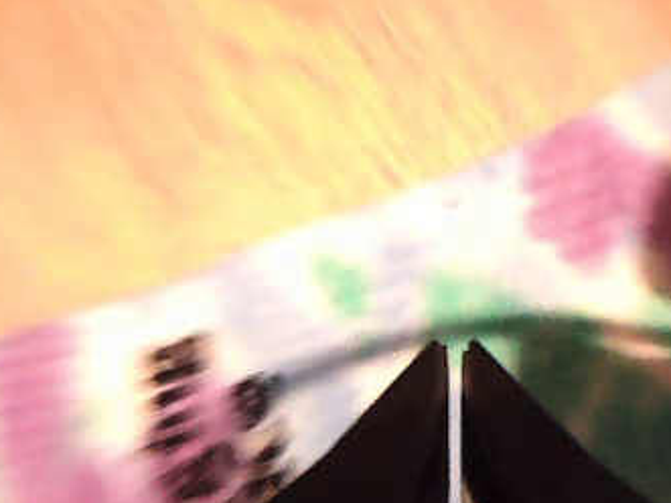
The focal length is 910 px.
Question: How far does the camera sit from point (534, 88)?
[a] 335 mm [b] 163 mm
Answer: b

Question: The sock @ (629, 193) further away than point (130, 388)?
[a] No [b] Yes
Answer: a

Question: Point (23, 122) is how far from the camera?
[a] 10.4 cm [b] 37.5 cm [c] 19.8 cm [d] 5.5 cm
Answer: c

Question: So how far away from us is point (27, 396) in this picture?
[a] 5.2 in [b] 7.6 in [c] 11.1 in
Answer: b

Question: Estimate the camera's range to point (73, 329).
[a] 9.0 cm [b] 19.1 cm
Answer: b

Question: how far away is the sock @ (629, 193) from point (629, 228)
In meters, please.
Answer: 0.006 m

